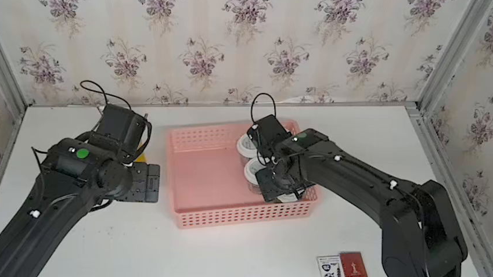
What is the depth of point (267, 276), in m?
0.909
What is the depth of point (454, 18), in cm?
105.4
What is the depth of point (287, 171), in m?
0.722
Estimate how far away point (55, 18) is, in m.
1.048
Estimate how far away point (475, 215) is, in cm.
106.2
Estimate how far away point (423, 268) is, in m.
0.527
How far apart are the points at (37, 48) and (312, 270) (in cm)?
87.7
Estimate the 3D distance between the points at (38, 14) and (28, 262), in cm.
76.2
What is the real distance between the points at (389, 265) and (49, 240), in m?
0.431
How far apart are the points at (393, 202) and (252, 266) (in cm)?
44.7
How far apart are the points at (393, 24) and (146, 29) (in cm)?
63.5
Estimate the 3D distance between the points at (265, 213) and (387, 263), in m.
0.411
